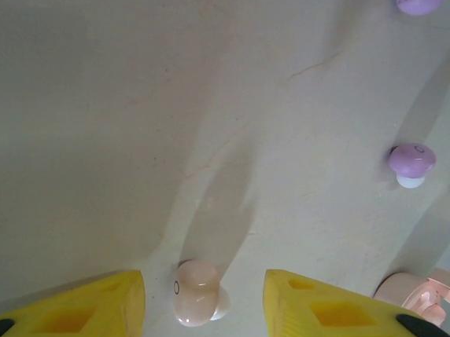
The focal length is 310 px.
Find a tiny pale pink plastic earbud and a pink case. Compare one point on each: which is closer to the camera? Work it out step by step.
Tiny pale pink plastic earbud: pixel (197, 293), depth: about 9.7 cm
Pink case: pixel (417, 294), depth: about 17.3 cm
Depths: 9.7 < 17.3
Answer: tiny pale pink plastic earbud
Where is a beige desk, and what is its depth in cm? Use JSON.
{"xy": [64, 140], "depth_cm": 7.4}
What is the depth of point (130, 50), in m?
0.07
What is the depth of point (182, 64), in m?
0.08
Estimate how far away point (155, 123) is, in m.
0.08
